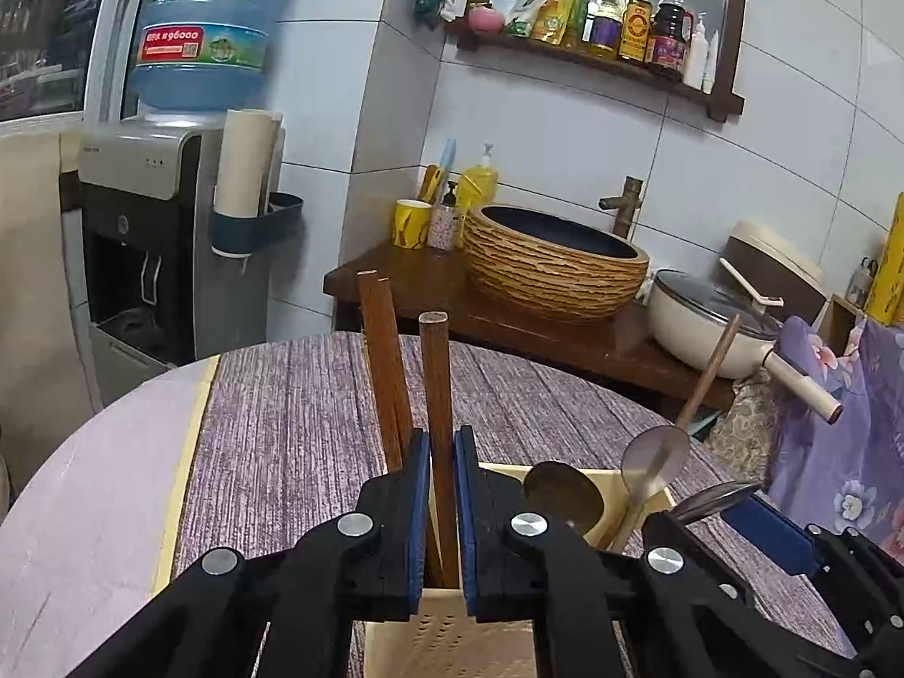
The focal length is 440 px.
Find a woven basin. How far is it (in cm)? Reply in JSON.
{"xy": [562, 269], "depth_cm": 70.8}
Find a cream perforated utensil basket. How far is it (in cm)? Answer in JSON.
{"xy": [443, 654], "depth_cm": 16.4}
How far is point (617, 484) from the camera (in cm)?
20.6
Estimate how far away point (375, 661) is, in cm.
18.4
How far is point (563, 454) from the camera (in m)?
0.451
